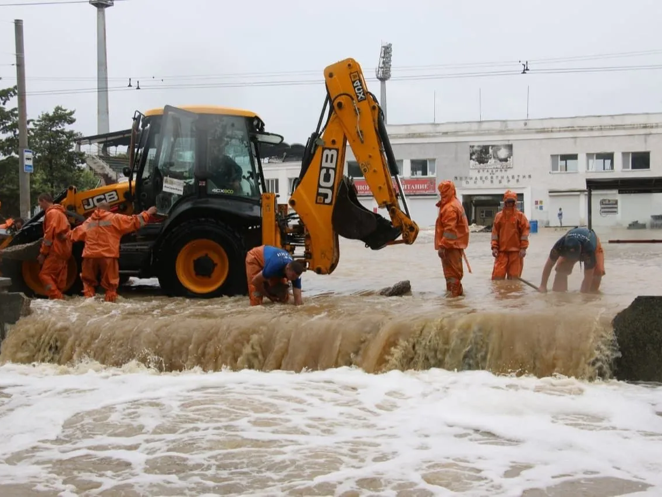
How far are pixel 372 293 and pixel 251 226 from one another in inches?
80.7

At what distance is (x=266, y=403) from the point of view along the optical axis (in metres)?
6.08

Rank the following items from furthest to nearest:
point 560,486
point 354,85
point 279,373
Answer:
point 354,85 → point 279,373 → point 560,486

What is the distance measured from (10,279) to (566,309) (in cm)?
656

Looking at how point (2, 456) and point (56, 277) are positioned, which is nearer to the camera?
point (2, 456)

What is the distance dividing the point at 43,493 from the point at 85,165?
31.0 meters

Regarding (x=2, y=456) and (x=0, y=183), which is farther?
(x=0, y=183)

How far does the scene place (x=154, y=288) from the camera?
12.0 m

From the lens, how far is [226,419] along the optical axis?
18.6 feet

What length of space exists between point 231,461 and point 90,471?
0.90 metres

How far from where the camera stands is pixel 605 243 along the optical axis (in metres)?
22.9

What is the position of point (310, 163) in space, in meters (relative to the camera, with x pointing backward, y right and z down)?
(-9.84, -0.28, -1.16)

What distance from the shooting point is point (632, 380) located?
6.54m

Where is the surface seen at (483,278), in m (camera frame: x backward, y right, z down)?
(-12.83, 2.70, 0.53)

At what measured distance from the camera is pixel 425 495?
4179mm

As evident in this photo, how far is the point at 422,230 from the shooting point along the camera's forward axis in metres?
40.6

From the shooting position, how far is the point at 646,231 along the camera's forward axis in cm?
2529

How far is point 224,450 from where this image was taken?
16.4 feet

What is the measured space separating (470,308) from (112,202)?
5559 millimetres

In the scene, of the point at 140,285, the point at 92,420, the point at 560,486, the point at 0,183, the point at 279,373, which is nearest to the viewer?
the point at 560,486

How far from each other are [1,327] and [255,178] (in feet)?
12.7

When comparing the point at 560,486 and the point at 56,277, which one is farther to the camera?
the point at 56,277

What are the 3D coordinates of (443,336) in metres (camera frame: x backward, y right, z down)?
(-6.91, 1.08, 0.84)
